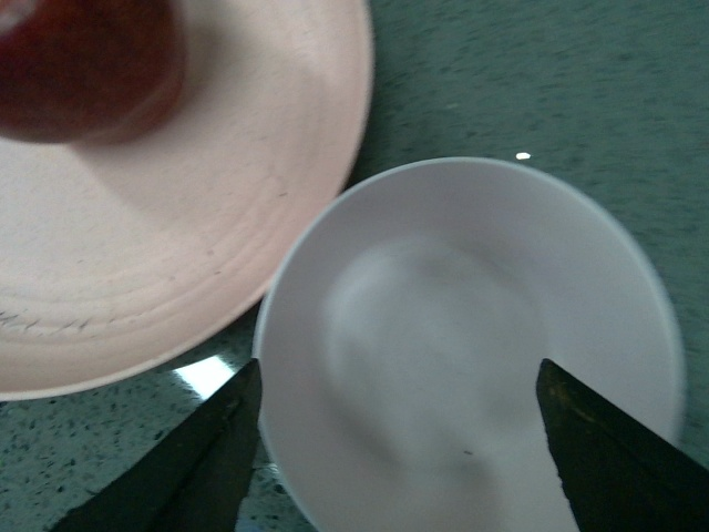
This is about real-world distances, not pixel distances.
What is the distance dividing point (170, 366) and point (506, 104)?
0.17 metres

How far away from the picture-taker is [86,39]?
0.11m

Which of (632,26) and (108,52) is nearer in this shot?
(108,52)

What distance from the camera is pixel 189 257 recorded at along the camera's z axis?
0.16 metres

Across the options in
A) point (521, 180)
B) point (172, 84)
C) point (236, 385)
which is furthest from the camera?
point (172, 84)

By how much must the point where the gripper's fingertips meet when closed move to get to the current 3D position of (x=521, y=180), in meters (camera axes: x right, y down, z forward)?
(0.035, -0.046, 0.014)

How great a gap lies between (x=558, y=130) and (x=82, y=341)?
0.647 feet

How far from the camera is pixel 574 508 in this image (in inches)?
3.40

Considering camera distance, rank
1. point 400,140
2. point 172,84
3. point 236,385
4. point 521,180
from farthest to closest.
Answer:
1. point 400,140
2. point 172,84
3. point 521,180
4. point 236,385

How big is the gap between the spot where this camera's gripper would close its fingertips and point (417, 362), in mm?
64

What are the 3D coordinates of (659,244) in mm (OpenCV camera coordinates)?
(119, -11, 171)

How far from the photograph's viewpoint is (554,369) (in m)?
0.10

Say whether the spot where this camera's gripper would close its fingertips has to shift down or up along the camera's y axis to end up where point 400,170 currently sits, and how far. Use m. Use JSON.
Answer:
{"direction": "up", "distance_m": 0.048}

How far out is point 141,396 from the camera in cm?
15.9

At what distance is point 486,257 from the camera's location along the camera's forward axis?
15.9 centimetres

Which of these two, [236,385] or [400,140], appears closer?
[236,385]

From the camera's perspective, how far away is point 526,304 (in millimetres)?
158

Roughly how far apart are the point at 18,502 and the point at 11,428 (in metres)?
0.03

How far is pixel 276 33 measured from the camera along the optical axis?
179 millimetres

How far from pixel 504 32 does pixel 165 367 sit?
0.630 ft

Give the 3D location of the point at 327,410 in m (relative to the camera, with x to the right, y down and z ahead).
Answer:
(-0.009, 0.046, 0.145)

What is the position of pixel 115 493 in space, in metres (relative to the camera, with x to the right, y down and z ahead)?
(-0.034, 0.032, 0.062)

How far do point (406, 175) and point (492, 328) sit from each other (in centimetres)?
7.5

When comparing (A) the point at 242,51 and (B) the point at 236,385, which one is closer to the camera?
(B) the point at 236,385

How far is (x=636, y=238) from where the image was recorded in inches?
6.76

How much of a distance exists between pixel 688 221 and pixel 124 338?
0.22 m

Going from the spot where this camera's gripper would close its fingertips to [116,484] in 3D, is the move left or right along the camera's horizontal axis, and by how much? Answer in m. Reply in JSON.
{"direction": "left", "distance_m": 0.043}
